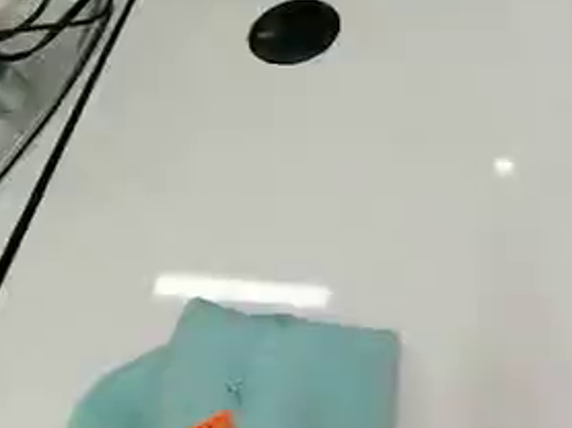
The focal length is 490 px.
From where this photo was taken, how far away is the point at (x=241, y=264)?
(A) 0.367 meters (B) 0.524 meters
A
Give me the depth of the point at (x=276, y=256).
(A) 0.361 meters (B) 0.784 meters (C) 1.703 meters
A
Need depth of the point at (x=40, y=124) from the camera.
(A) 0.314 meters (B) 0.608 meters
B
